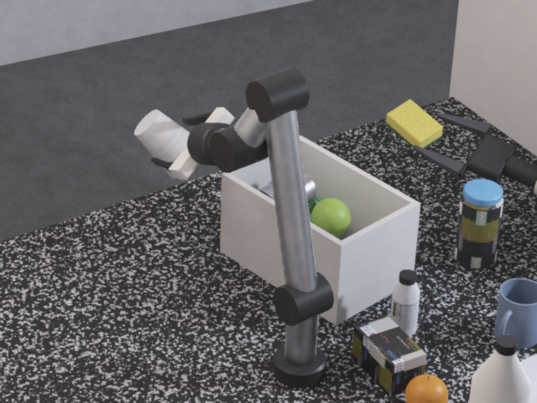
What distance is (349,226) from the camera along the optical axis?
334.1 centimetres

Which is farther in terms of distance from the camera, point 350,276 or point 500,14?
point 500,14

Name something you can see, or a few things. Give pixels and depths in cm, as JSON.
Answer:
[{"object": "jar", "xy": [479, 223], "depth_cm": 325.9}, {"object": "mug", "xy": [518, 311], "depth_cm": 308.6}]

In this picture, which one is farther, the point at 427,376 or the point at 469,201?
the point at 469,201

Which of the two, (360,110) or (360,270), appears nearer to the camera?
(360,270)

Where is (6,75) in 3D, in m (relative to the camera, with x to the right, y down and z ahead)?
(-0.741, -0.357, 5.114)

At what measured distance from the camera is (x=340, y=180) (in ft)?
10.863

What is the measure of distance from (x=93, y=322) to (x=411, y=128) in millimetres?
718

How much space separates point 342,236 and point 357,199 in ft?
0.337

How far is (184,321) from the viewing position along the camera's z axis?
10.365 ft

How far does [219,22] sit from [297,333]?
8.422 feet

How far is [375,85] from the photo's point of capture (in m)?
5.138

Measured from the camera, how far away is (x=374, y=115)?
16.399 feet

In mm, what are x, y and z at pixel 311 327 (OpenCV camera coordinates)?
(71, 206, 2972)

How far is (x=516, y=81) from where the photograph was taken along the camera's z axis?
364.2 centimetres

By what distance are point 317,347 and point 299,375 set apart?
7.9 cm

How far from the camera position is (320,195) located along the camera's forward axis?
3.369 meters

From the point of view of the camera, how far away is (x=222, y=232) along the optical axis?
10.872ft
